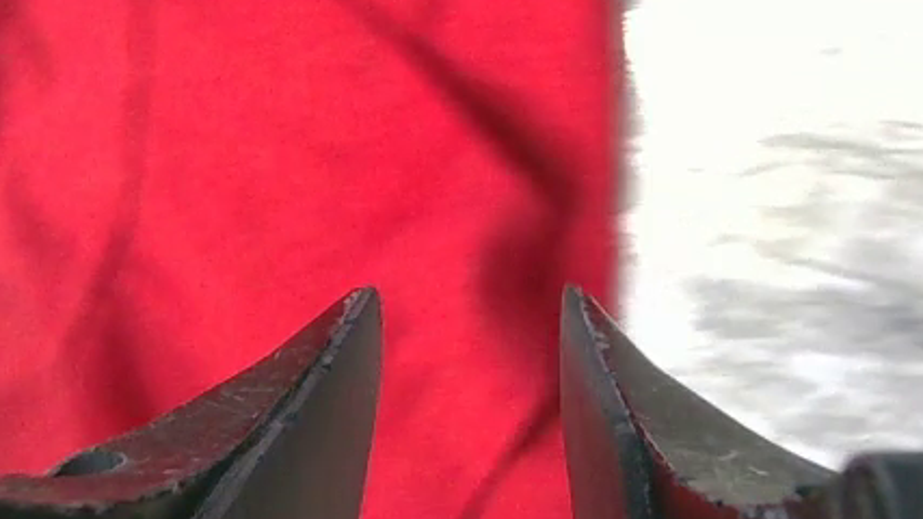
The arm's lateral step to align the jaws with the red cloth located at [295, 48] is 0.05 metres to the left.
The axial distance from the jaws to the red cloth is 0.10 metres.
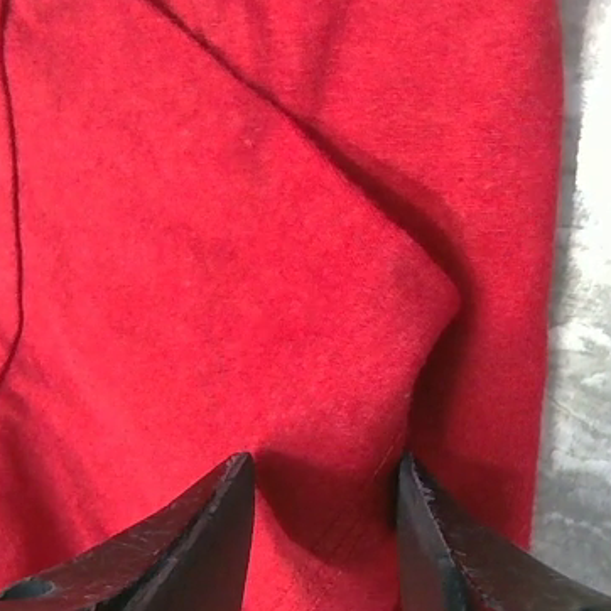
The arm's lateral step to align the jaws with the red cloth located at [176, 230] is 0.04 metres to the left.
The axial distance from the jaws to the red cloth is 0.06 metres.
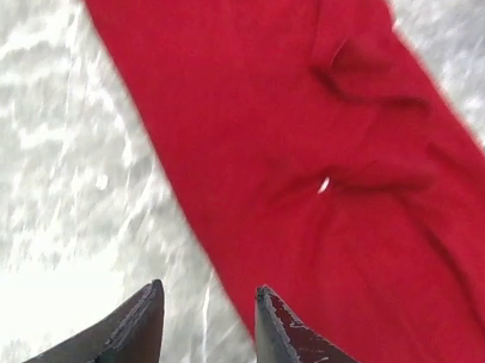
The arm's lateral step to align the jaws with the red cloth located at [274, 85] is 0.04 metres to the right.
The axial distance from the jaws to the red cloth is 0.25 metres.
